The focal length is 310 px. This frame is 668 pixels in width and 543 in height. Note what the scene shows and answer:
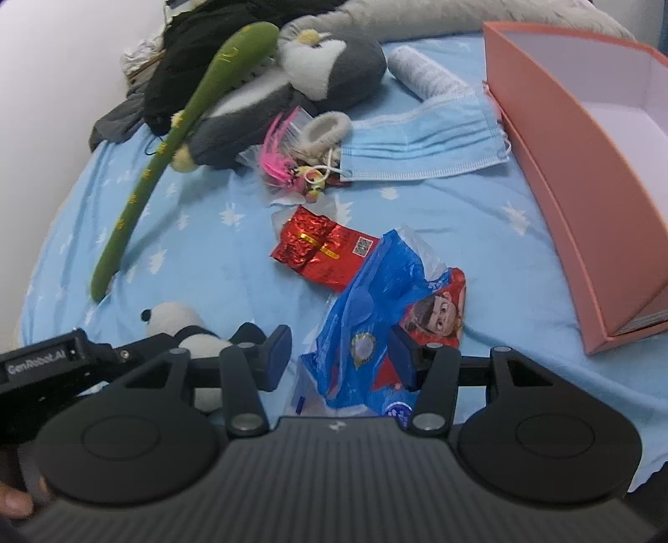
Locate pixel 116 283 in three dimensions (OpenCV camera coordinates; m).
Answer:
(-0.289, 0.032, 0.326)

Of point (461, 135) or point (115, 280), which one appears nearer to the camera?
point (461, 135)

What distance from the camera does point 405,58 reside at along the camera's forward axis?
362mm

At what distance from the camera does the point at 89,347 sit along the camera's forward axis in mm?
108

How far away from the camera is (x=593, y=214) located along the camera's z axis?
0.151m

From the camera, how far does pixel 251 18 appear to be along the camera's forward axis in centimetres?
45.4

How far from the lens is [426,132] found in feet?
1.012

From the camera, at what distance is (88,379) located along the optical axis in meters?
0.107

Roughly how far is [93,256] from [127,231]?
0.515ft

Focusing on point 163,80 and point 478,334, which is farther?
point 163,80

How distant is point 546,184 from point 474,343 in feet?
0.491

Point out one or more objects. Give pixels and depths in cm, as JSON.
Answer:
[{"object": "open pink box", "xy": [577, 176], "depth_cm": 16.5}, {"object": "pink feather toy", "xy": [279, 154], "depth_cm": 31.0}, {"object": "red foil packet", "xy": [321, 246], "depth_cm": 25.2}, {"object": "white roll", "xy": [422, 74], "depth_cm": 33.6}, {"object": "grey penguin plush", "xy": [301, 78], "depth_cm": 33.8}, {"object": "blue face mask", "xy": [422, 141], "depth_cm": 31.4}]

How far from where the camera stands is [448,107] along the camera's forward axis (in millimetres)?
289

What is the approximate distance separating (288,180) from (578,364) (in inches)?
12.08

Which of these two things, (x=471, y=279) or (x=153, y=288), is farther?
(x=153, y=288)

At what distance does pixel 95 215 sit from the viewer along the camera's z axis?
466mm

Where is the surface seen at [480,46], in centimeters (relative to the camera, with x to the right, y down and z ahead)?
(25.9, -38.9, 42.9)

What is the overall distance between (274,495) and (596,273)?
0.716 ft
